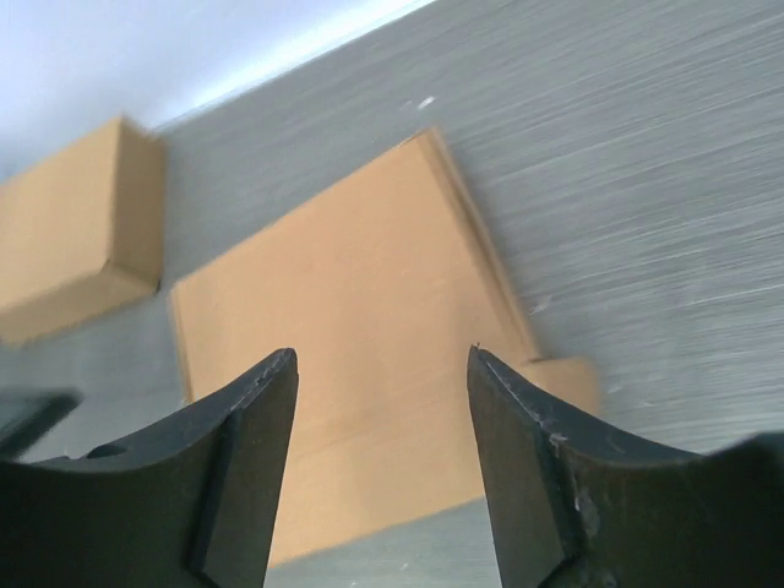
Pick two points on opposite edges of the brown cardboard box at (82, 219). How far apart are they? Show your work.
True size ≈ 20.8 cm
Endpoints: (82, 139), (82, 320)
Size in the image = 320 - 139 = 181 px
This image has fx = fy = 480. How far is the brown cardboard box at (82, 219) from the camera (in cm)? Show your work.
Distance = focal length · true size / size in the image = 480 · 20.8 / 181 = 55.2 cm
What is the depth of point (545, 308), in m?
0.336
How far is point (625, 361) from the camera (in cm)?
30.6
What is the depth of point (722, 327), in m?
0.288
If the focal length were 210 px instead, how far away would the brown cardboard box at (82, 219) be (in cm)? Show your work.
Distance = focal length · true size / size in the image = 210 · 20.8 / 181 = 24.1 cm
